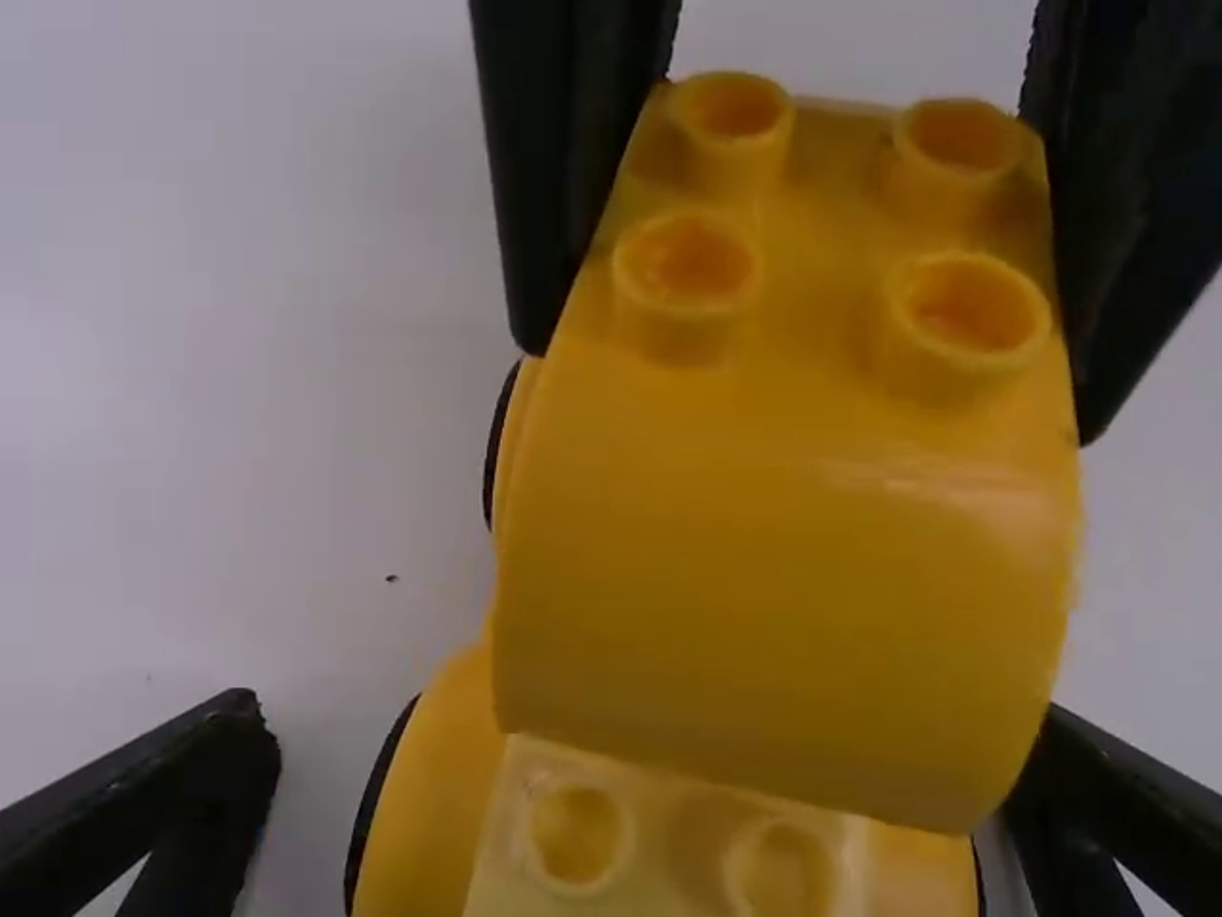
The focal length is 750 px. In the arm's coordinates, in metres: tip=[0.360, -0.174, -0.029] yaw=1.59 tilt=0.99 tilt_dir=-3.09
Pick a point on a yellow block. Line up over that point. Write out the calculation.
Yellow block: pixel (791, 514)
Spot straight below the gripper: (631, 736)
Offset right in the picture ≈ 0.013 m
Offset up in the picture ≈ 0.001 m
Picture right, in the arm's axes = (cos(yaw), sin(yaw)) = (cos(1.59), sin(1.59)) = (-0.019, 1.000)
Picture up, in the arm's axes = (-sin(yaw), cos(yaw)) = (-1.000, -0.019)
Move = offset right × picture right + offset up × picture up = 0.013 × (-0.019, 1.000) + 0.001 × (-1.000, -0.019) = (-0.001, 0.013) m
Goal = tip + move = (0.360, -0.174) + (-0.001, 0.013) = (0.359, -0.161) m
Distance to move = √((-0.001)² + 0.013²) = 0.013 m
Lined up already (within 0.02 m)? 0.013 < 0.02, so yes
